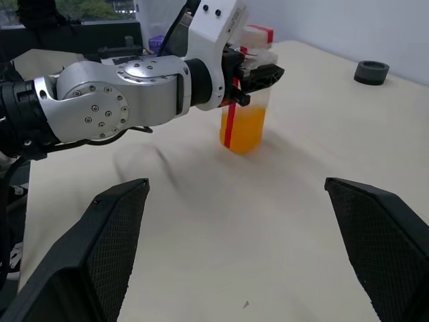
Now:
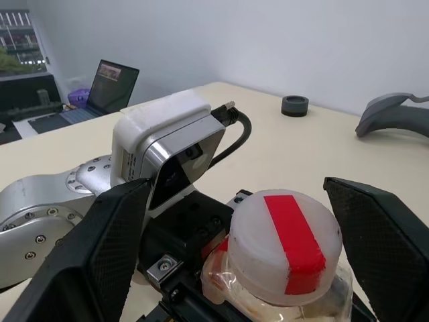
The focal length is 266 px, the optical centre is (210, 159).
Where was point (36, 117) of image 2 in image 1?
[119, 57]
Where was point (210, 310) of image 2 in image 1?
moved
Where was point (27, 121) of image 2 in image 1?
[111, 59]
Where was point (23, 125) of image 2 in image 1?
[108, 61]
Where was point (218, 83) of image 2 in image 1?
[294, 42]
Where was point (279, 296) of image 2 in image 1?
moved
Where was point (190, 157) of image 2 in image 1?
moved
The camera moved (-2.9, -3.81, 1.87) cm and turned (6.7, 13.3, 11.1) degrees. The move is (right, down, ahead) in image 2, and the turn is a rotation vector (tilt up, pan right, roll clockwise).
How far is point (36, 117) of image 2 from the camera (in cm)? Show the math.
In image 1: (119, 57)
Lens distortion: small
With the camera's turn undone = (119, 57) rotated by (-6.7, -13.3, -11.1) degrees = (30, 108)
Disparity in y = 108 − 117 = -9 px, too small to triangulate
Depth by eye ≈ 100.5 cm
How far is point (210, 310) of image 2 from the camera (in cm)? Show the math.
In image 1: it moved, so can't triangulate
Depth by eye ≈ 10.8 cm
